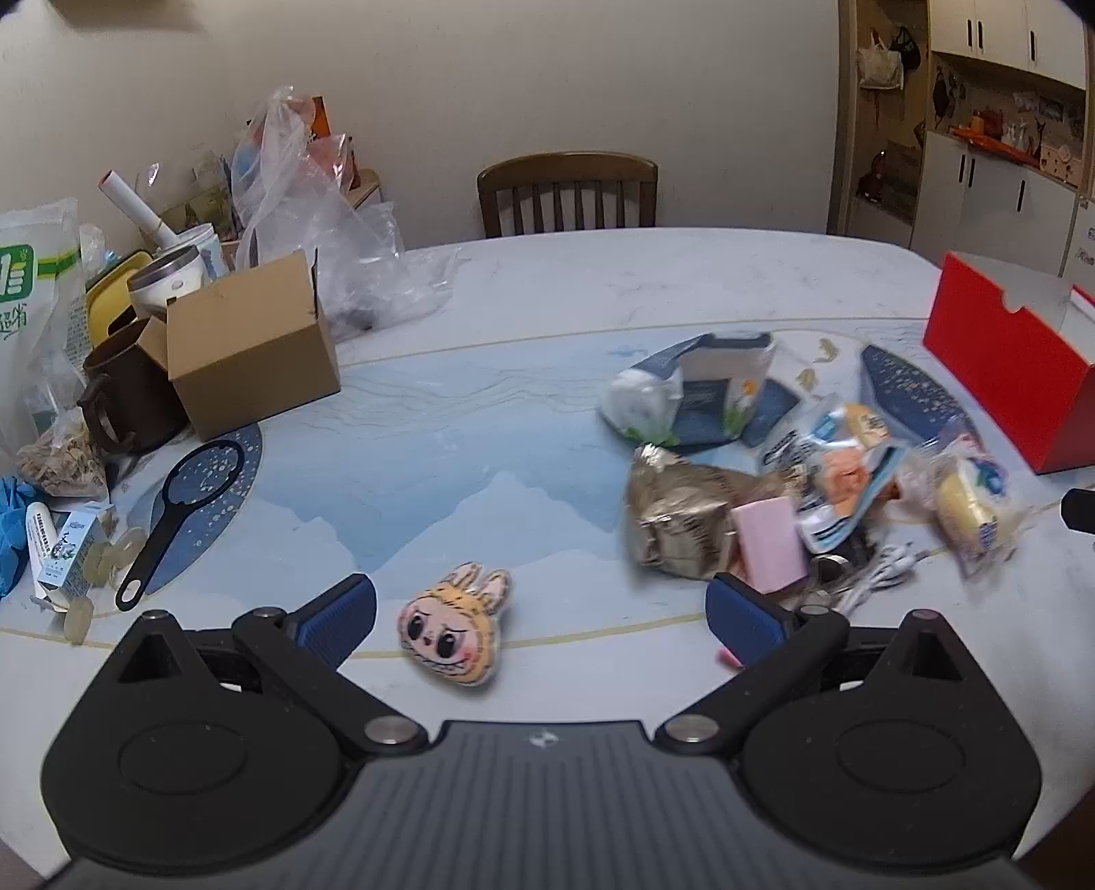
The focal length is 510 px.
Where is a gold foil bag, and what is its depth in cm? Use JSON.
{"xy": [685, 521], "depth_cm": 23.5}
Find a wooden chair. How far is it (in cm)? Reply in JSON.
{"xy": [568, 169], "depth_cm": 113.2}
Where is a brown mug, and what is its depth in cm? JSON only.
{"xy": [127, 404], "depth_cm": 34.4}
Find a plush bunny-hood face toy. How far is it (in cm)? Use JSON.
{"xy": [456, 634], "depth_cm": 21.3}
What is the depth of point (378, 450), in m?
0.35
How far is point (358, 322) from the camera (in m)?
0.49
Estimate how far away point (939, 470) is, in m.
0.25
